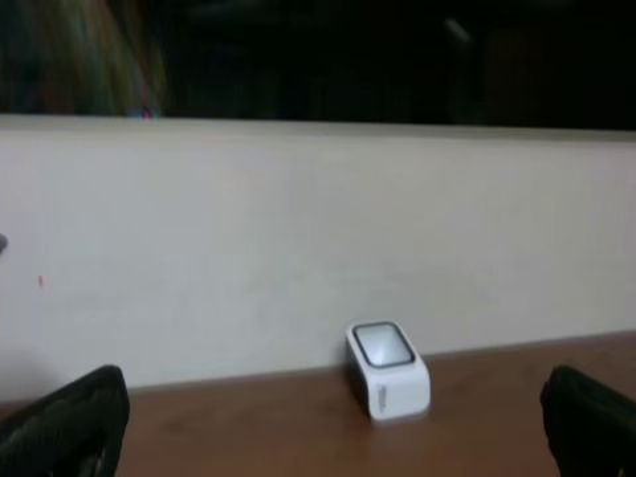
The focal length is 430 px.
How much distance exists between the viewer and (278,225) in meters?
0.620

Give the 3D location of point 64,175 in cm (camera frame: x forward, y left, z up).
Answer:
(55.1, 32.1, 8.0)

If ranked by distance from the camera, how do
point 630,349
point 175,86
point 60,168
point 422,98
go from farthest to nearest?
point 630,349 → point 422,98 → point 175,86 → point 60,168

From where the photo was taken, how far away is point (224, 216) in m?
0.602

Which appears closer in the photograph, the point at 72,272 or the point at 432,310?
the point at 72,272

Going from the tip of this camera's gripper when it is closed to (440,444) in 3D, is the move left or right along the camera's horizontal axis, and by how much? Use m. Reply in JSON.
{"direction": "right", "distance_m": 0.145}

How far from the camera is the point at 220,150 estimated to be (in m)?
0.583

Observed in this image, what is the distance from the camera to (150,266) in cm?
59.4

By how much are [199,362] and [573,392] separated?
61.7 centimetres

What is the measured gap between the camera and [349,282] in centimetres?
66.2

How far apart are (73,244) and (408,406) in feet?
1.591

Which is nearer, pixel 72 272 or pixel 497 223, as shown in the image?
pixel 72 272

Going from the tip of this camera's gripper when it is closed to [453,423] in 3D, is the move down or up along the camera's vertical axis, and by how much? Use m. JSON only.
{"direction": "down", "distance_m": 0.205}

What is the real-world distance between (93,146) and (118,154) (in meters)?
0.031

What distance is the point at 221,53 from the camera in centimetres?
59.4

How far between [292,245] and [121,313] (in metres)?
0.253

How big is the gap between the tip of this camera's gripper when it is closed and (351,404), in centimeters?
52.9

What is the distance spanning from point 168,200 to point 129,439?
29.9cm

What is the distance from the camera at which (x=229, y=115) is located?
2.004 feet

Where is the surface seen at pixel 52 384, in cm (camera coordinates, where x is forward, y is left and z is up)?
(59.9, 36.6, -20.2)

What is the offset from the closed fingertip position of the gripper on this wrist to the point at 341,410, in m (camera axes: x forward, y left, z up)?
(0.480, -0.029, -0.196)

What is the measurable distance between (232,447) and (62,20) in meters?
0.566

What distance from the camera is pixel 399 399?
1.794 ft

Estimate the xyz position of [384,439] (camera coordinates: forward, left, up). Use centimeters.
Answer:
(52.0, -8.2, -24.5)

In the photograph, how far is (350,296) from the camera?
66.8 centimetres

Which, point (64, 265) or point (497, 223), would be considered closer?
point (64, 265)

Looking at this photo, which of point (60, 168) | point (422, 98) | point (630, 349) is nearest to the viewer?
point (60, 168)
